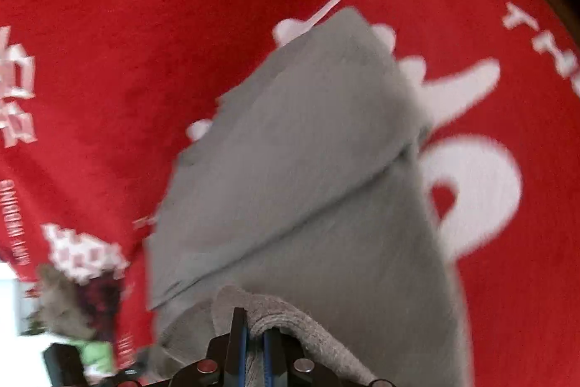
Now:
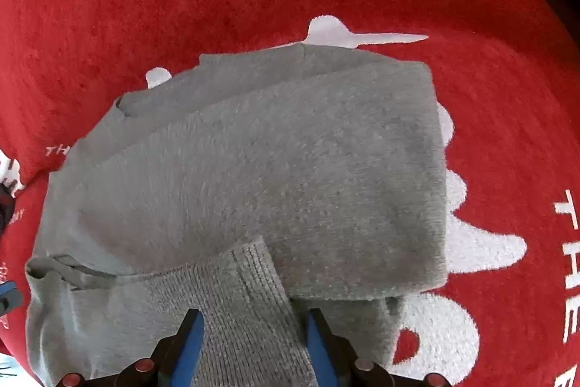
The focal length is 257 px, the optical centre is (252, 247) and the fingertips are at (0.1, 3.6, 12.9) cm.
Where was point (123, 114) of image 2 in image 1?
[187, 165]
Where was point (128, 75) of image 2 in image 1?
[173, 137]
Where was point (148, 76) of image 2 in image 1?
[190, 132]
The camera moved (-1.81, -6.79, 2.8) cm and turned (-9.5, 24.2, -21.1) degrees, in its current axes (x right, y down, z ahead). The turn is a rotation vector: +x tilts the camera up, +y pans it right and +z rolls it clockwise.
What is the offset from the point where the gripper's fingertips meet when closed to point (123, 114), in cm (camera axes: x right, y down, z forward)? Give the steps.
Same point in image 1: (187, 165)
Lens distortion: too large to triangulate
Depth by eye ≈ 22.4 cm
Right of the camera ≈ -14.0 cm
Down from the camera ≈ -14.5 cm
From the fingertips = (right, down, depth) − fingertips = (-14.0, -14.5, 22.4) − (0.1, 3.6, 12.9) = (-14.1, -18.1, 9.5) cm
Between the fingers? no
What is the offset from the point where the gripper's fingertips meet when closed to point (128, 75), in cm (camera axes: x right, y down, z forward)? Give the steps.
Same point in image 1: (173, 137)
Lens distortion: too large to triangulate
Depth by eye ≈ 19.8 cm
Right of the camera ≈ -12.9 cm
Down from the camera ≈ -17.9 cm
From the fingertips = (right, down, depth) − fingertips = (-12.9, -17.9, 19.8) − (0.1, 3.6, 12.9) = (-13.0, -21.5, 6.9) cm
Between the fingers? no
